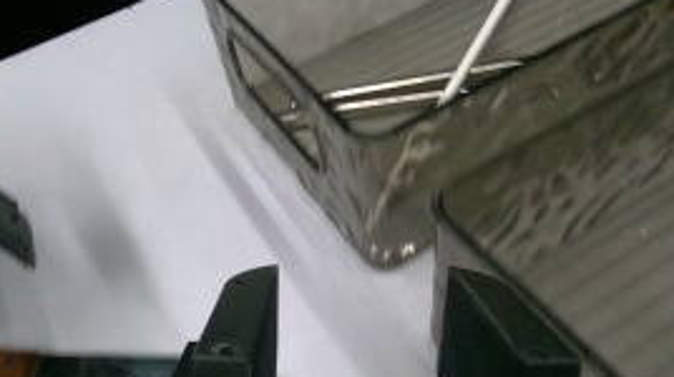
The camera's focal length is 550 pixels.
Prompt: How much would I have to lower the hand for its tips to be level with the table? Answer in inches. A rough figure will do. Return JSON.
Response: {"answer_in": 4}

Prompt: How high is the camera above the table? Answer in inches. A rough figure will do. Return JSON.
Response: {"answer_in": 8}

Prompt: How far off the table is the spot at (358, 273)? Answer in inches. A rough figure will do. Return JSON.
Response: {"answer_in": 0}

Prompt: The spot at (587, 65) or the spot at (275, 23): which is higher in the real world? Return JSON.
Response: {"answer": "spot at (587, 65)"}

